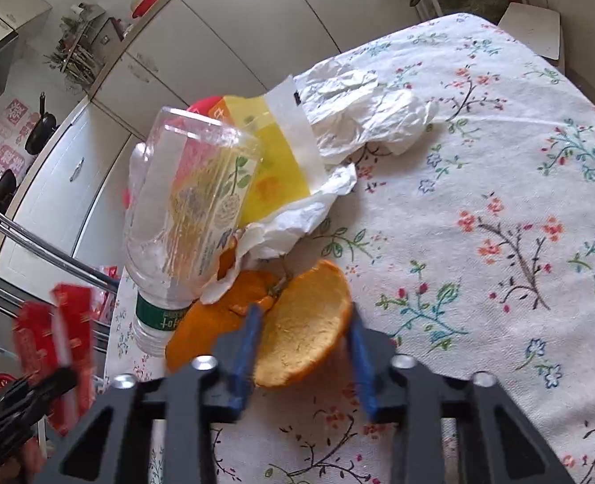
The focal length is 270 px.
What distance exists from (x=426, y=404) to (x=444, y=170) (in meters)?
0.118

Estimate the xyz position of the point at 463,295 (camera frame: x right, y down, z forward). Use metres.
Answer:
(0.070, 0.023, 0.099)

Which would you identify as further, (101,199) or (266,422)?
(101,199)

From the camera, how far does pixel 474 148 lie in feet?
0.400

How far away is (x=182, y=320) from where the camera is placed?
0.495 feet

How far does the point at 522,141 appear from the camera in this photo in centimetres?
10.4

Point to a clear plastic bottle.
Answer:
[187, 213]

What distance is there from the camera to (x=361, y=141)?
0.510 feet

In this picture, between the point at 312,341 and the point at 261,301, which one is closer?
the point at 312,341

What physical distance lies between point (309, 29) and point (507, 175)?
1069 mm

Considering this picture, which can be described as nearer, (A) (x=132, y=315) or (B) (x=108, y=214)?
(A) (x=132, y=315)

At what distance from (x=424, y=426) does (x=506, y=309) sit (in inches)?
2.62

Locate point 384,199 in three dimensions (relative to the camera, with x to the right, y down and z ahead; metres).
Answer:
(0.048, -0.024, 0.144)

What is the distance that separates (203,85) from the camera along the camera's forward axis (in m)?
1.052

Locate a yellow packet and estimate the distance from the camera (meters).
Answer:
(276, 160), 0.165 meters

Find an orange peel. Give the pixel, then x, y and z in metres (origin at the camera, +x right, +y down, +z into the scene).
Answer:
(302, 324), at (0.002, 0.036, 0.115)

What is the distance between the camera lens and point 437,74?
0.524 ft

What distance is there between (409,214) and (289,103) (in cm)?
9.6

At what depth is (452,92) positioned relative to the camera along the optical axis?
14.5 cm

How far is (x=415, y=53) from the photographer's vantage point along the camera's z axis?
184mm
